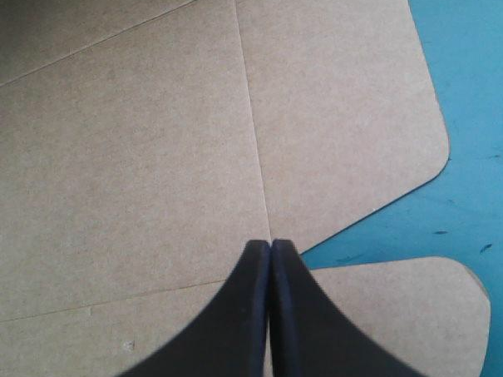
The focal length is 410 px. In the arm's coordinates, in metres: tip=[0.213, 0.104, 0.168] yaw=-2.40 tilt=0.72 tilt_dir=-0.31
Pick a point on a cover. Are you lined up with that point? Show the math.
Cover: pixel (424, 135)
Going straight down, the gripper lands at: (339, 269)
Gap right in the image: about 0.044 m
Gap up in the image: about 0.064 m
Image right, in the arm's axes = (cos(yaw), sin(yaw)) = (cos(-2.40), sin(-2.40)) = (-0.737, -0.675)
Image up, in the arm's axes = (-sin(yaw), cos(yaw)) = (0.675, -0.737)
Move = gap right * image right + gap up * image up = 0.044 * (-0.737, -0.675) + 0.064 * (0.675, -0.737) = (0.011, -0.077) m
Target = tip + move = (0.213, 0.104) + (0.011, -0.077) = (0.224, 0.027) m
Length of the move = sqrt(0.011^2 + (-0.077)^2) = 0.078 m
Lined up (within 0.02 m)? 0.078 >= 0.02, so no
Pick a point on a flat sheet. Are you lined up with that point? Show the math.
Flat sheet: pixel (125, 147)
Going straight down, the gripper lands at: (339, 269)
Gap right in the image: about -0.143 m
Gap up in the image: about 0.075 m
Image right, in the arm's axes = (cos(yaw), sin(yaw)) = (cos(-2.40), sin(-2.40)) = (-0.737, -0.675)
Image up, in the arm's axes = (-sin(yaw), cos(yaw)) = (0.675, -0.737)
Move = gap right * image right + gap up * image up = -0.143 * (-0.737, -0.675) + 0.075 * (0.675, -0.737) = (0.156, 0.041) m
Target = tip + move = (0.213, 0.104) + (0.156, 0.041) = (0.369, 0.145) m
Length of the move = sqrt(0.156^2 + 0.041^2) = 0.161 m
Lined up (within 0.02 m)? 0.161 >= 0.02, so no
